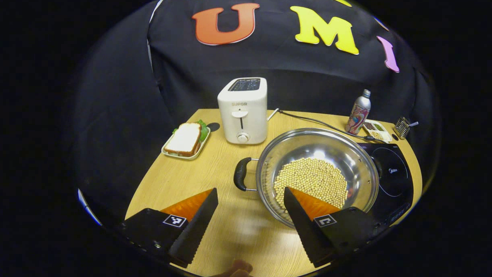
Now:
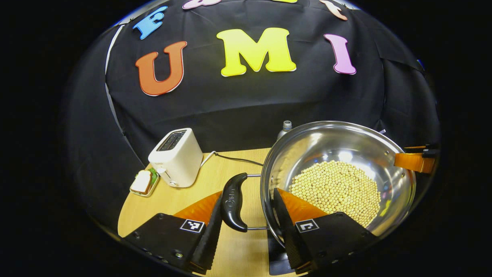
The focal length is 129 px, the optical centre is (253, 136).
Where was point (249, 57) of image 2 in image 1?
[322, 32]
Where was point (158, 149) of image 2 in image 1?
[229, 89]
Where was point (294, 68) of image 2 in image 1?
[357, 53]
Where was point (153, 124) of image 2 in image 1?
[203, 73]
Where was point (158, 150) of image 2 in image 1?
[231, 91]
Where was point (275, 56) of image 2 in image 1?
[343, 39]
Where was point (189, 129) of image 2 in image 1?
[262, 79]
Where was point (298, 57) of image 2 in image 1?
[359, 46]
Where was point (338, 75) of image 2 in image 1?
[387, 69]
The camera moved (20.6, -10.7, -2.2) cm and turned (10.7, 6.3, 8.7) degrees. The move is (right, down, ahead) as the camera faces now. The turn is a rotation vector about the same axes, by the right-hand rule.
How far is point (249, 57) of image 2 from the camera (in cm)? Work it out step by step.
Match in image 1: (322, 32)
Lens distortion: too large to triangulate
Depth ~ 46.7 cm
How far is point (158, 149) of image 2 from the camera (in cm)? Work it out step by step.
Match in image 1: (229, 89)
Lens distortion: too large to triangulate
Depth ~ 34.1 cm
